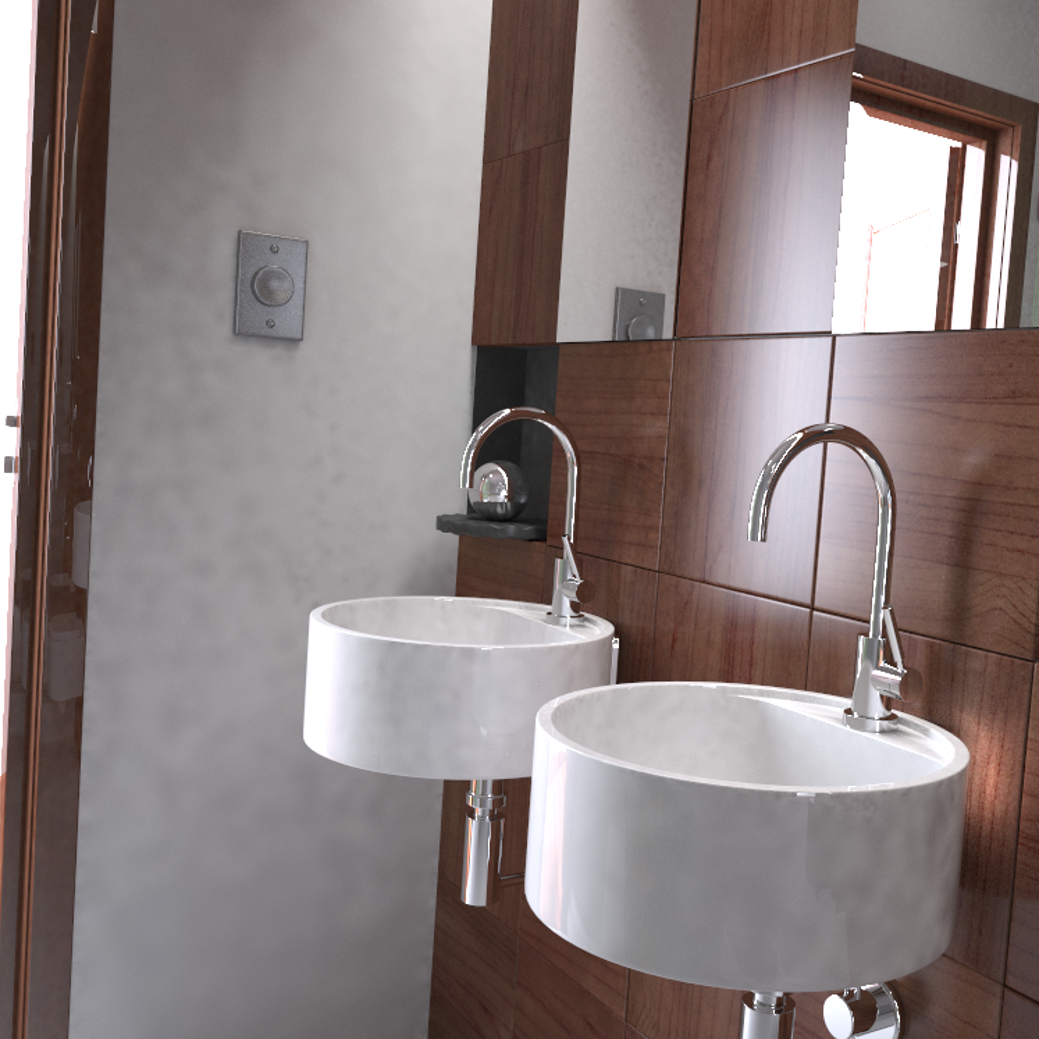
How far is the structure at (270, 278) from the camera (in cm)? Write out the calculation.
Endpoints: (273, 234), (267, 337)
True size ≈ 16.4 cm
Size in the image = √((273 - 267)² + (337 - 234)²) = 103 px
Focal length ≈ 1230 px
Depth = focal length · true size / size in the image = 1230 · 16.4 / 103 = 195.8 cm
